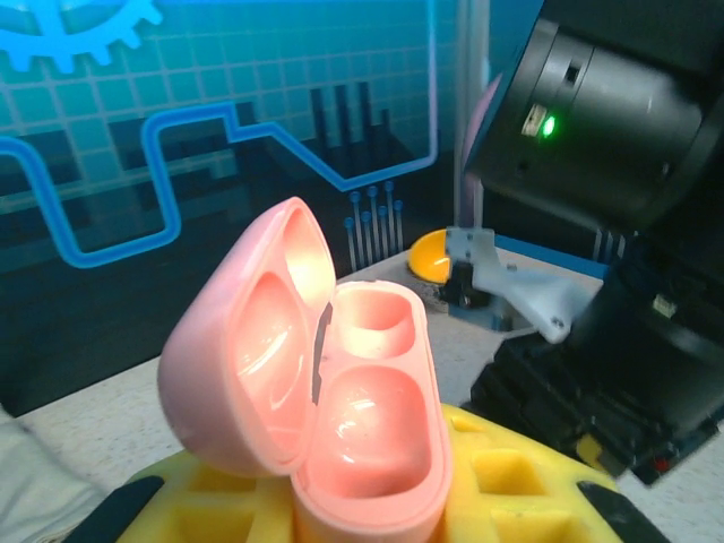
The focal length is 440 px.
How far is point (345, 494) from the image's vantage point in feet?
0.201

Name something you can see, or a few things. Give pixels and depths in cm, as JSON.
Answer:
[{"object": "salmon-pink charging case", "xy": [362, 419], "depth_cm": 6.6}]

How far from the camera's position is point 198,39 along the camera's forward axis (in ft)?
1.663

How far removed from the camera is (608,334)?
16.3cm

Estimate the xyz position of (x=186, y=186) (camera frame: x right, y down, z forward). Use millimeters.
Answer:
(-218, -105, 545)

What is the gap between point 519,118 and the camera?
0.410 ft

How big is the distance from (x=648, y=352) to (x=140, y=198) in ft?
1.725

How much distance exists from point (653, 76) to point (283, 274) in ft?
0.389

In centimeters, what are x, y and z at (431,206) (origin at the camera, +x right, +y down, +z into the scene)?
(13.2, -12.2, 83.8)

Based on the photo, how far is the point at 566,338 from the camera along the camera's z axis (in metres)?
0.185

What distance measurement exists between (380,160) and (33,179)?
0.472 meters

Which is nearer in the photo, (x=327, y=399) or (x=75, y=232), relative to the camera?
(x=327, y=399)

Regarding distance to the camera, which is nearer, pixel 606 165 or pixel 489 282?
pixel 606 165

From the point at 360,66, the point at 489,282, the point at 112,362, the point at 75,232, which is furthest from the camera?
the point at 360,66

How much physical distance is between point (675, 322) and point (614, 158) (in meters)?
0.062

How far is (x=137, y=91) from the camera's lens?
0.484 metres

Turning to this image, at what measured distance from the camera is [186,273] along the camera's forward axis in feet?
1.888

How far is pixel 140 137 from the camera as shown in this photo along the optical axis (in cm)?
49.9
